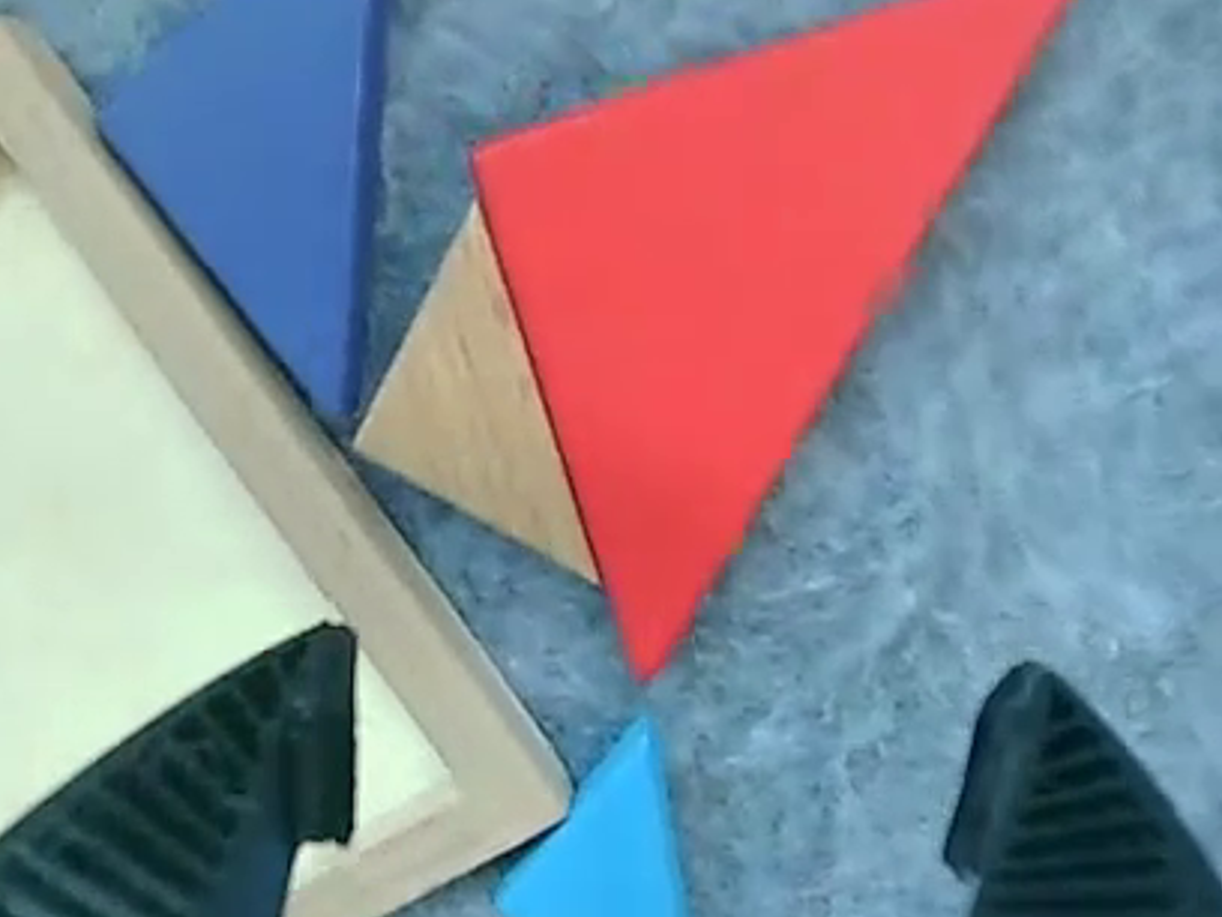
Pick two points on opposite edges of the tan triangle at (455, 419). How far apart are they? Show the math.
True size ≈ 2.3 cm
Endpoints: (360, 450), (537, 393)
Size in pixels = √((537 − 360)² + (450 − 393)²) = 186 px
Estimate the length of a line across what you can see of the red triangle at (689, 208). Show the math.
True size ≈ 4.1 cm
Endpoints: (550, 124), (867, 317)
Size in pixels = √((867 − 550)² + (317 − 124)²) = 371 px
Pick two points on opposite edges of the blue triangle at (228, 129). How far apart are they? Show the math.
True size ≈ 3.4 cm
Endpoints: (101, 120), (378, 140)
Size in pixels = √((378 − 101)² + (140 − 120)²) = 278 px
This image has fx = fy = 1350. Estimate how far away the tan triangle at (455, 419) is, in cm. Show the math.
Depth = focal length × true size ÷ size in pixels = 1350 × 2.3 ÷ 186 = 16.7 cm
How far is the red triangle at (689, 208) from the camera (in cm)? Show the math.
Depth = focal length × true size ÷ size in pixels = 1350 × 4.1 ÷ 371 = 14.9 cm
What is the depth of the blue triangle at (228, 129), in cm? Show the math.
Depth = focal length × true size ÷ size in pixels = 1350 × 3.4 ÷ 278 = 16.5 cm
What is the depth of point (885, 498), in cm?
16.3
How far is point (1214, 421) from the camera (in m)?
0.153
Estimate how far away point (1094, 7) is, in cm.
14.5
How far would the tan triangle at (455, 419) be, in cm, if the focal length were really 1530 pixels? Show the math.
Depth = focal length × true size ÷ size in pixels = 1530 × 2.3 ÷ 186 = 18.9 cm
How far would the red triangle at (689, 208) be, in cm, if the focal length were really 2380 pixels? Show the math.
Depth = focal length × true size ÷ size in pixels = 2380 × 4.1 ÷ 371 = 26.3 cm
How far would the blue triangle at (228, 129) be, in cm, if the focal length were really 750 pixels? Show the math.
Depth = focal length × true size ÷ size in pixels = 750 × 3.4 ÷ 278 = 9.2 cm
